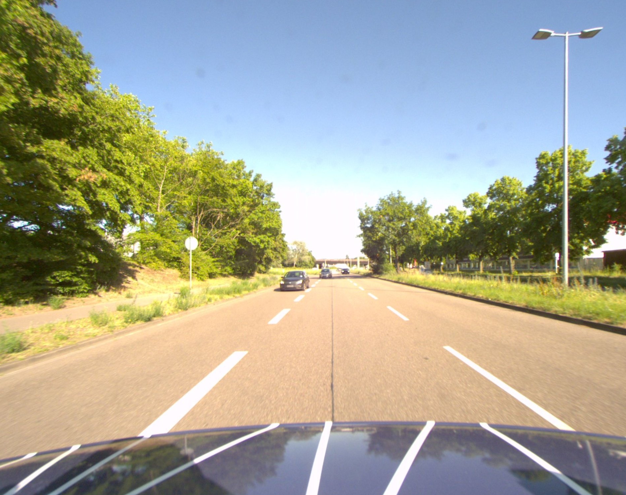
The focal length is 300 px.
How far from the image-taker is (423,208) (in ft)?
123

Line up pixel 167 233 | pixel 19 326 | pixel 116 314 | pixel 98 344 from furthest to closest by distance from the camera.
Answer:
pixel 167 233 > pixel 116 314 > pixel 19 326 > pixel 98 344

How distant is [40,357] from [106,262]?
9942mm

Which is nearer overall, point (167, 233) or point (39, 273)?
point (39, 273)

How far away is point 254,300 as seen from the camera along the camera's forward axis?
16.1 meters

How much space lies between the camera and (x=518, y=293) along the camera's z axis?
1170 cm

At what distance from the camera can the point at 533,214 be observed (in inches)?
1382

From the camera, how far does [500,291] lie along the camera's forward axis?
1353cm

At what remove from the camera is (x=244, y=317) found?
1059 centimetres

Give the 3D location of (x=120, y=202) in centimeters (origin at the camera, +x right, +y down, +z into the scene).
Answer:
(-785, -179, 1308)

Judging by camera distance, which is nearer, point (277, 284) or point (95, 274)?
point (95, 274)

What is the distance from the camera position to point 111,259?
14.6 meters

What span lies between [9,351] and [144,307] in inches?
262

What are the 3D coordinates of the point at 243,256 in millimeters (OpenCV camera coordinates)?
(-8035, 1098, 35784)

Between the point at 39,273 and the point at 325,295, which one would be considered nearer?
the point at 39,273

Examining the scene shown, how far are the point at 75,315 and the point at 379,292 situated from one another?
1522 cm

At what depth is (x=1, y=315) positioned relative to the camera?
939 cm

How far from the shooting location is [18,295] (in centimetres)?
1020

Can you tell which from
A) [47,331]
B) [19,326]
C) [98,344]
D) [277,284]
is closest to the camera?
[98,344]

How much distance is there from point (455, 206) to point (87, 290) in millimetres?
67580

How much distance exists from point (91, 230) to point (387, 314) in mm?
11150

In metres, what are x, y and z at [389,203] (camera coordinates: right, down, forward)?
(9.88, -5.51, 38.51)

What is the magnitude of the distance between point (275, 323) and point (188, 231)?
2033 cm
